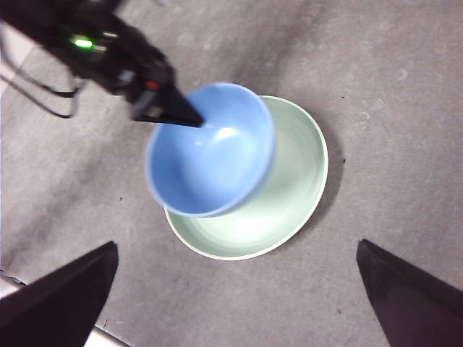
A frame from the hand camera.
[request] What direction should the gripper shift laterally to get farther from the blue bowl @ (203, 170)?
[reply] right
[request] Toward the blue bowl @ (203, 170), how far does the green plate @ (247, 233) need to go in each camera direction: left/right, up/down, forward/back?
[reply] left: 0.049 m / up: 0.069 m / forward: 0.019 m
